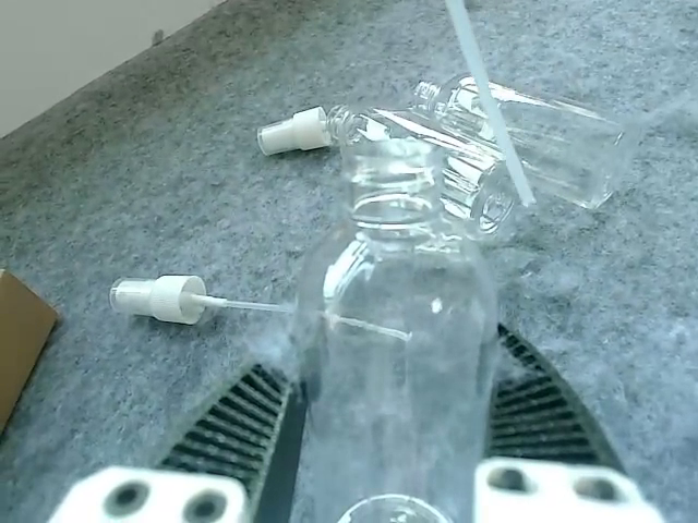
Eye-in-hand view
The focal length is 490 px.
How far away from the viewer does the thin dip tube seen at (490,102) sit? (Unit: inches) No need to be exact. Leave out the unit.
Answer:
9
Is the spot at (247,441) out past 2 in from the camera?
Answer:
yes
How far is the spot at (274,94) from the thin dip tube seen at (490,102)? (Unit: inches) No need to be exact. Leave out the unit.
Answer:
7
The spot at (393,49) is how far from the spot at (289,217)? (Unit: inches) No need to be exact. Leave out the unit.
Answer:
6
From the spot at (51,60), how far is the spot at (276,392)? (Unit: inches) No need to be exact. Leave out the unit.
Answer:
16
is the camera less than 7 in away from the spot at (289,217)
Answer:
no
